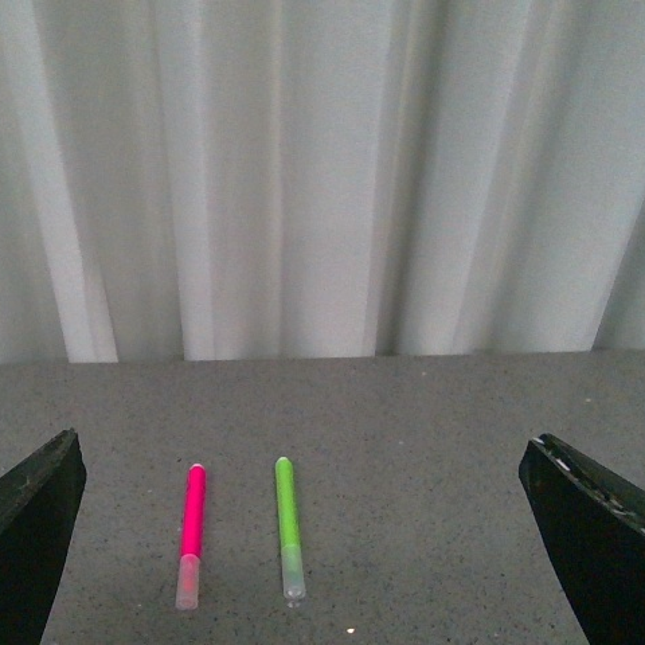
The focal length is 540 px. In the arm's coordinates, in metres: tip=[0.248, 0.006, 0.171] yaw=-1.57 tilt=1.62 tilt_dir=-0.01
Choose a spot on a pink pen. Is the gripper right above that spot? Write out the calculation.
Pink pen: pixel (194, 522)
Going straight down, the gripper lands: below the image
Error right in the image ≈ -0.060 m
Error up in the image ≈ 0.233 m
Image right, in the arm's axes = (cos(yaw), sin(yaw)) = (cos(-1.57), sin(-1.57)) = (0.001, -1.000)
Image up, in the arm's axes = (-sin(yaw), cos(yaw)) = (1.000, 0.001)
Move = error right × image right + error up × image up = -0.060 × (0.001, -1.000) + 0.233 × (1.000, 0.001) = (0.233, 0.060) m
Target = tip + move = (0.248, 0.006) + (0.233, 0.060) = (0.481, 0.066) m
Distance to move = √(0.233² + 0.060²) = 0.241 m
Lined up (within 0.02 m)? 0.241 ≥ 0.02, so no
